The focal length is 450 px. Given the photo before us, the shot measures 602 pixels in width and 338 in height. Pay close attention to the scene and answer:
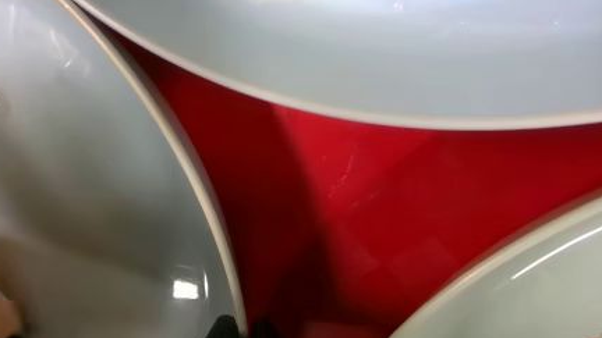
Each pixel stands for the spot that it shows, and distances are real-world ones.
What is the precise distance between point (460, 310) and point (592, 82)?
4.7 centimetres

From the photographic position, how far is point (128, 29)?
0.081 metres

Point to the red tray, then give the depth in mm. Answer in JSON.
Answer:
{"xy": [360, 188], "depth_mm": 96}

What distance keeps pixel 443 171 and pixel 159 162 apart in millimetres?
60

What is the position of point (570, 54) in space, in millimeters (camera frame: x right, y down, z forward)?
(42, -18, 77)

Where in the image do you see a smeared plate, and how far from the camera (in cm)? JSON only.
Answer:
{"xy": [555, 326], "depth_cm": 9.2}

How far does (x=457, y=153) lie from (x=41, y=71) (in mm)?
94

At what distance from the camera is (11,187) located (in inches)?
4.41

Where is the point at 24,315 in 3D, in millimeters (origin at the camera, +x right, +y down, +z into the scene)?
(-78, 42, 119)

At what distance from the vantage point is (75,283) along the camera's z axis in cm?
11.5

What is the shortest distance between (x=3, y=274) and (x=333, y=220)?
9.4cm

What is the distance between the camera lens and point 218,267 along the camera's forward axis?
4.08 inches

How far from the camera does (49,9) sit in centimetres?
9.5

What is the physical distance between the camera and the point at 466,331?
94 millimetres

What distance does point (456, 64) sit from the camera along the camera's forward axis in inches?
3.12

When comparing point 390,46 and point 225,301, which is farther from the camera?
point 225,301

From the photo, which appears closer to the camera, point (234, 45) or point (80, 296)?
point (234, 45)

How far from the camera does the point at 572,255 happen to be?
8.8cm
